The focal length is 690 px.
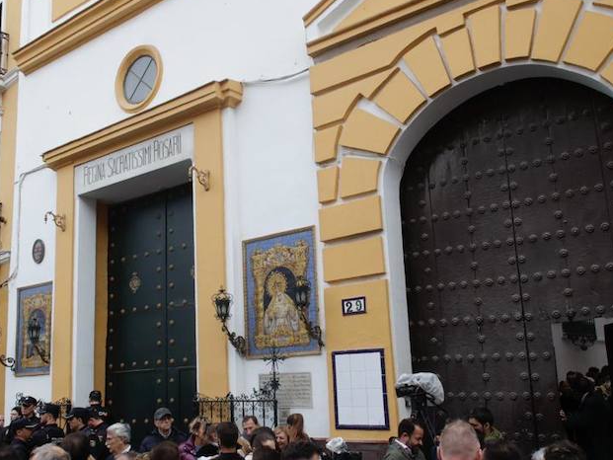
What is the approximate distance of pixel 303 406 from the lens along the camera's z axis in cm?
816

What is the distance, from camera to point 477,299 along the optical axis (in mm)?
7571

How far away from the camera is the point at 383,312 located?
7.66 m

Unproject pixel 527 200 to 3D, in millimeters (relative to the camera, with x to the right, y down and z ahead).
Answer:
(2363, -301, 7415)

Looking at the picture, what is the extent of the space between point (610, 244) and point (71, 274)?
824cm

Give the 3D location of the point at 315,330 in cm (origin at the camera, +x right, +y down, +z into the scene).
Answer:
(10, 120, 812)

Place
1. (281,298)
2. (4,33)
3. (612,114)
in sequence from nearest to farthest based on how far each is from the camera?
(612,114)
(281,298)
(4,33)

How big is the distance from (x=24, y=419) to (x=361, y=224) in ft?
16.9

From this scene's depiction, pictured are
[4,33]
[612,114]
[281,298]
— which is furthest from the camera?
[4,33]

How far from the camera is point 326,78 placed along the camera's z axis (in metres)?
8.78

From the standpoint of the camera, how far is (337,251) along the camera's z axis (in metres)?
8.19

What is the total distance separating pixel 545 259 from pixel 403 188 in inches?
77.4

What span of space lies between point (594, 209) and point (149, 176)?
21.5 ft

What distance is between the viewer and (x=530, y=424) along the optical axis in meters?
6.93

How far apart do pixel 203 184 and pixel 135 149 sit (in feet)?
5.89

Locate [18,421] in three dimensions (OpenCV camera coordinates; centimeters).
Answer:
(-377, 251, 876)

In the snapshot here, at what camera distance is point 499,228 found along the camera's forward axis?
7550 millimetres

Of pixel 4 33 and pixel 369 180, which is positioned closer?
pixel 369 180

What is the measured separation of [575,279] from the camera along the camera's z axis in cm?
692

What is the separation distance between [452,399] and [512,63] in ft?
11.9

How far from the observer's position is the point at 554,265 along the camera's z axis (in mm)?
7077

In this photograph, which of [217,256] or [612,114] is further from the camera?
[217,256]
